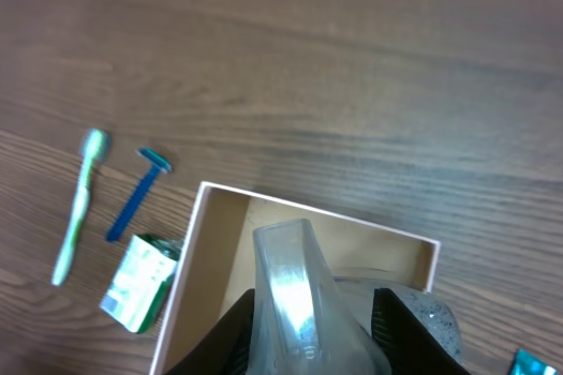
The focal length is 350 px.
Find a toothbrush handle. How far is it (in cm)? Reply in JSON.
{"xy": [80, 200], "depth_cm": 40.0}
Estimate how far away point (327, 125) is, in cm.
37.0
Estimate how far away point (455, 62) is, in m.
0.353
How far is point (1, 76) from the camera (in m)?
0.462
